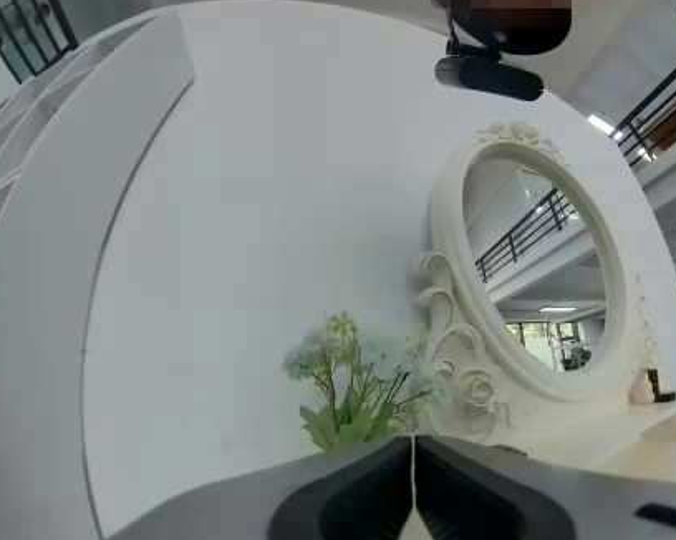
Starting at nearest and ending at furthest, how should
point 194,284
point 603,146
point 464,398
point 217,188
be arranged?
point 464,398 < point 194,284 < point 217,188 < point 603,146

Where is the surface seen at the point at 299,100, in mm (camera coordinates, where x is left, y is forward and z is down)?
(123, 643, -455)

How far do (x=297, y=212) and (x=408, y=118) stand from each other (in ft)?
1.296

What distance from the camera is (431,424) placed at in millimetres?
291

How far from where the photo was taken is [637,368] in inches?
10.59

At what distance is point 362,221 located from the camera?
47.9 centimetres

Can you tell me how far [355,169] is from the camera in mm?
530

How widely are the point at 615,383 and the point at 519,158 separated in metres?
0.621

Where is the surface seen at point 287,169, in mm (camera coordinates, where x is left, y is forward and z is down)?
(111, 536, -211)

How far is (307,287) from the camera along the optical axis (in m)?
0.433

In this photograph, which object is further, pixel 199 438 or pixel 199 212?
pixel 199 212

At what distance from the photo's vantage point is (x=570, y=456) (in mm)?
228

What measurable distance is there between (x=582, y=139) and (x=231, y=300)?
1248 millimetres

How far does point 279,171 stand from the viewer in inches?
21.10

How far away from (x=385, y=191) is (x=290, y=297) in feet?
0.921

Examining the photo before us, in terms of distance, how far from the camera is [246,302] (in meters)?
0.428

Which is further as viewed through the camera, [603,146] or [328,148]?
[603,146]

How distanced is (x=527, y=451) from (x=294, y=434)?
1.258ft

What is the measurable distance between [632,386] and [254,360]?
0.782 meters

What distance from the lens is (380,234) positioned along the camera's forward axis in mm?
466

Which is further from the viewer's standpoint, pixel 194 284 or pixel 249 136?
pixel 249 136

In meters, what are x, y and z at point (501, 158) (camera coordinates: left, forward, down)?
(-0.410, 0.553, -0.318)

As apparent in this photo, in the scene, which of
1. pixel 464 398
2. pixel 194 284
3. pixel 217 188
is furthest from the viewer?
pixel 217 188
